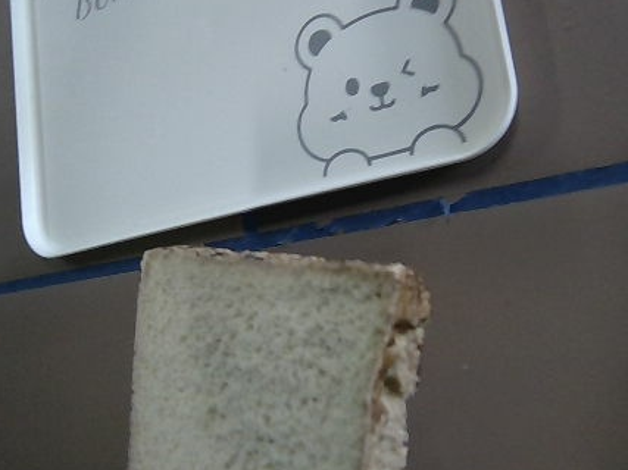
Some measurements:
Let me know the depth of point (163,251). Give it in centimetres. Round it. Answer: about 17cm
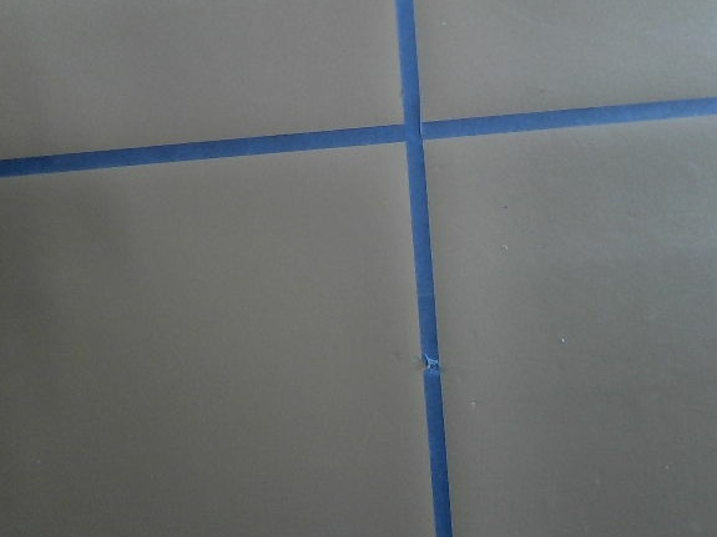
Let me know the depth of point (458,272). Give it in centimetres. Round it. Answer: about 33cm
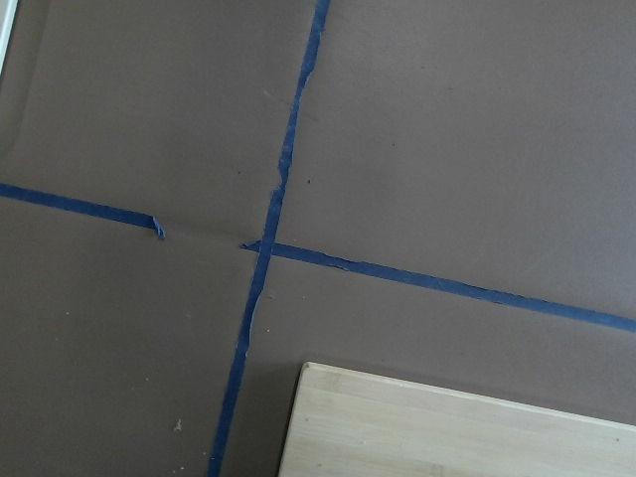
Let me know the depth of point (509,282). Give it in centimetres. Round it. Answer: about 37cm
